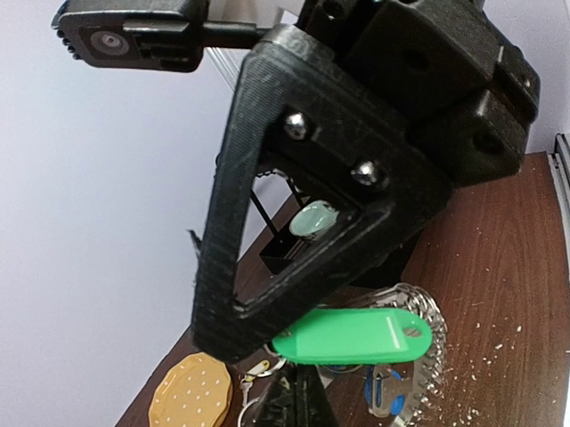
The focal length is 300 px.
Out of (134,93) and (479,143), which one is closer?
(479,143)

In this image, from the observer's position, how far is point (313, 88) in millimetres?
64

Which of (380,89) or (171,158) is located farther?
(171,158)

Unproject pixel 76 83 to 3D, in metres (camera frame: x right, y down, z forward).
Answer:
(-0.475, -0.304, 0.486)

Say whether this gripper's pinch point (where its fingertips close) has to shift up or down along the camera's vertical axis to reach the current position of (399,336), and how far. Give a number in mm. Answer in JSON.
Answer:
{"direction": "up", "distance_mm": 17}

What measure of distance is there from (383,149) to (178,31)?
0.07 m

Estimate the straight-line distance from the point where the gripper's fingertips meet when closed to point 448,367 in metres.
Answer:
0.29

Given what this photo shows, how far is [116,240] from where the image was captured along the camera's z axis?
550 mm

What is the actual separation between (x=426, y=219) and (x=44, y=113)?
0.70m

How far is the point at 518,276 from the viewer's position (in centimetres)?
31.4

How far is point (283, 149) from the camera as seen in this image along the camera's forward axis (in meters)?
0.08

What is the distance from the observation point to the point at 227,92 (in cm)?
78.1

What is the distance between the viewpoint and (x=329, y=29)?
6.4 centimetres

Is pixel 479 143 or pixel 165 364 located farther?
pixel 165 364

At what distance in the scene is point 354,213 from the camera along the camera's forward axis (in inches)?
3.36

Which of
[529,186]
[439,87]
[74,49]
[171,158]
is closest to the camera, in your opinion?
[439,87]

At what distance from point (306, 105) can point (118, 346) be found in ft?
2.16

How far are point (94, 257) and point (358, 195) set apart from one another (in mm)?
609

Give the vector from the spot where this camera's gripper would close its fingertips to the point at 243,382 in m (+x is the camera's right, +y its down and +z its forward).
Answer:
(-0.081, 0.203, 0.334)

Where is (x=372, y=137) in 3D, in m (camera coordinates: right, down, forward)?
(0.019, -0.020, 0.067)

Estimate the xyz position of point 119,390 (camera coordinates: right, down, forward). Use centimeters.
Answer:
(-37.8, 36.6, 50.4)

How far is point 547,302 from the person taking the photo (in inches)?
10.37

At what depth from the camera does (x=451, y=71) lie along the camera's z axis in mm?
50

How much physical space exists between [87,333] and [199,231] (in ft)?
1.15

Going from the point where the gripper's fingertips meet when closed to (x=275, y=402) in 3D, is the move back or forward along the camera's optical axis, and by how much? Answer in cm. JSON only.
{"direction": "back", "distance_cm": 2.6}

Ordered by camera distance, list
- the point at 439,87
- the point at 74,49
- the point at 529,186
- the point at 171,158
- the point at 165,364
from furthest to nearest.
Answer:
1. the point at 171,158
2. the point at 165,364
3. the point at 529,186
4. the point at 74,49
5. the point at 439,87

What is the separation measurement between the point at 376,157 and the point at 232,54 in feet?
2.75
